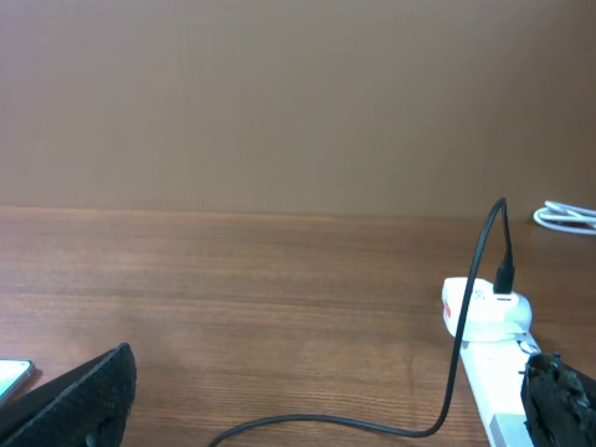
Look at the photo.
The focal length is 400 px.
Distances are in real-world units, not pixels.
The distance from the spot at pixel 379,356 to the spot at pixel 350,293 is 10.1 cm.
The depth at the spot at pixel 261,30 is 54.5 cm.
The camera sees the spot at pixel 240,205 at a depth of 65.7 cm.
In the depth comparison of the spot at pixel 379,356 and the spot at pixel 234,19, the closer one is the spot at pixel 379,356.
The spot at pixel 234,19 lies at a distance from the spot at pixel 363,320 of about 42.4 cm.
